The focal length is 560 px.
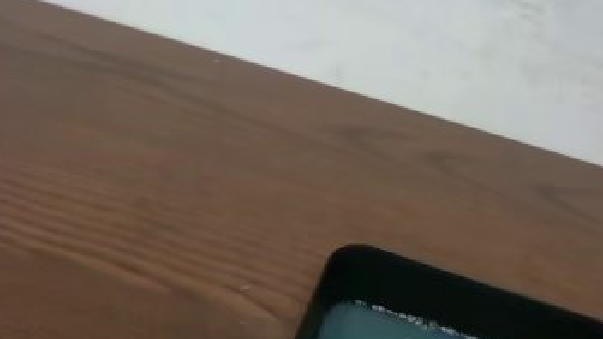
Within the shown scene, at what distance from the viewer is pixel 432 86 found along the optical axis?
1.843 feet

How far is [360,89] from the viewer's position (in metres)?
0.578

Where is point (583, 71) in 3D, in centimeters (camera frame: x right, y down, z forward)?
(28.2, -10.0, 52.4)

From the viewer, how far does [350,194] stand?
16.78 inches

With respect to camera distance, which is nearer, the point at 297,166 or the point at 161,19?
the point at 297,166

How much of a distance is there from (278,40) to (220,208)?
244 millimetres

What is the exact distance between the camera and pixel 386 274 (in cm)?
30.6

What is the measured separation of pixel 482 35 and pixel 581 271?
0.816 feet

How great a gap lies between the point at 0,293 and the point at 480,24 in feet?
1.437

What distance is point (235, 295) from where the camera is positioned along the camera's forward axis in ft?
1.051

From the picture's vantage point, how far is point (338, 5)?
1.775 feet

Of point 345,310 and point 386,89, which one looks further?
point 386,89

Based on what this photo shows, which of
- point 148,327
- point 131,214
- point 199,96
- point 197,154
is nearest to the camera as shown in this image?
point 148,327

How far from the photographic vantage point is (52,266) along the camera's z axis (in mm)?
316

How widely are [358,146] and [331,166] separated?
0.049 m

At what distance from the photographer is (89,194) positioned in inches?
14.59

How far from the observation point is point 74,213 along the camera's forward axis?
35.4cm

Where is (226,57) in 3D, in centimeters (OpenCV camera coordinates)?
(-7.1, -11.2, 58.5)

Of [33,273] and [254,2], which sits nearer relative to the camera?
[33,273]

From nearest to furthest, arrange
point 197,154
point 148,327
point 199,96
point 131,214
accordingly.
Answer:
point 148,327
point 131,214
point 197,154
point 199,96

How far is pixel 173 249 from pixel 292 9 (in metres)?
0.298

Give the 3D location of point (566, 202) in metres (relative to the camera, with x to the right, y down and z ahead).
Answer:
(0.246, 0.031, 0.485)

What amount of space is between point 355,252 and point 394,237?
97 millimetres
